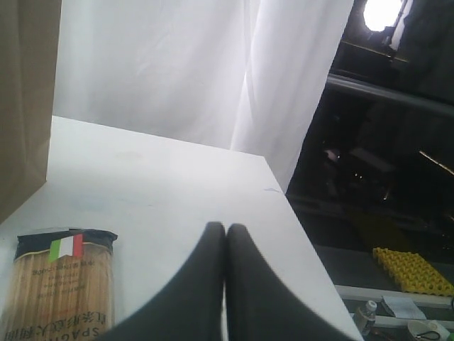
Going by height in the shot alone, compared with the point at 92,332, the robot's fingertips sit higher.
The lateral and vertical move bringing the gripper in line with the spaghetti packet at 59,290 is 143 millimeters left and 147 millimeters down.
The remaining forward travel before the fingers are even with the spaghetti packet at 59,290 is 149 millimeters.
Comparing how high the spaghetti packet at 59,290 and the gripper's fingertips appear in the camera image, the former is lower.
